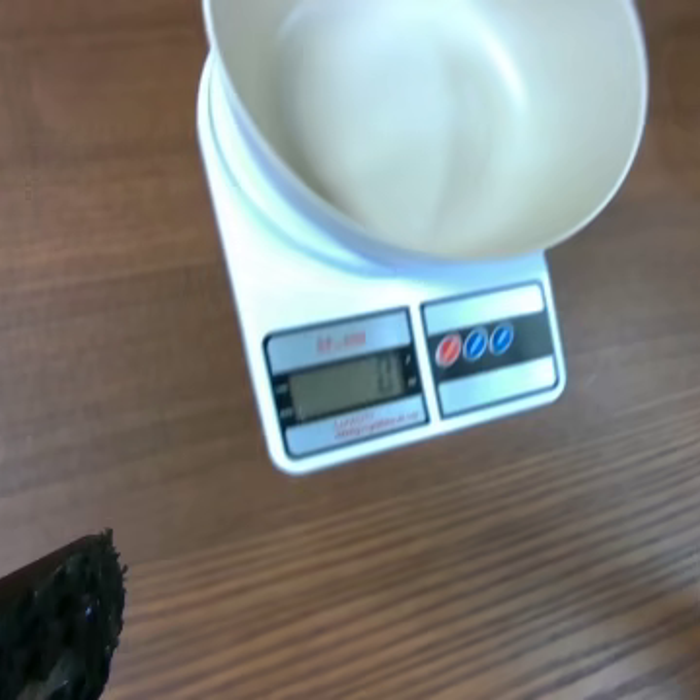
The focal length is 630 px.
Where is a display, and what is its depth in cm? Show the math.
Position in the image: (352, 385)
Edge pixels: (292, 399), (401, 372)
Size in the image = √((401 − 292)² + (399 − 372)²) = 112 px
Real size ≈ 5.0 cm
Depth = focal length × real size ÷ size in the image = 630 × 5.0 ÷ 112 = 28.1 cm
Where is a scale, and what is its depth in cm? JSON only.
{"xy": [403, 352], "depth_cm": 28.9}
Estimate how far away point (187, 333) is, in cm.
27.6
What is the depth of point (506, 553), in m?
0.317
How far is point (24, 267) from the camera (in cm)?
25.7
